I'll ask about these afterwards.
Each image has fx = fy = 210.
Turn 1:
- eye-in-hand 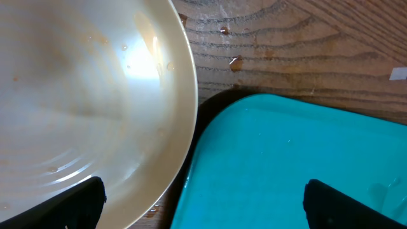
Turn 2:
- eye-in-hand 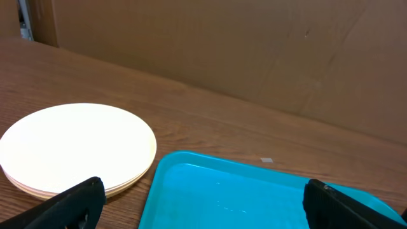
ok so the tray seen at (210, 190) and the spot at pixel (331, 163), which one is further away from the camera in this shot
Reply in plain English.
the spot at pixel (331, 163)
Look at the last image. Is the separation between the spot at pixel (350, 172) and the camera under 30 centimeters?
nope
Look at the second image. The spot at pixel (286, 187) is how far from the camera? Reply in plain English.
About 34.9 centimeters.
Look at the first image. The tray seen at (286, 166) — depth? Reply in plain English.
Depth: 19.6 centimeters.
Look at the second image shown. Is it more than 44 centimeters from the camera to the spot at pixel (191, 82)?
yep
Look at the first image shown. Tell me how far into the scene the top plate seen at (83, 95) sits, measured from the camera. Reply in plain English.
Roughly 12.3 centimeters from the viewpoint.
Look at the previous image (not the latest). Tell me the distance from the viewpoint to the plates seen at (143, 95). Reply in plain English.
13.2 centimeters or so.
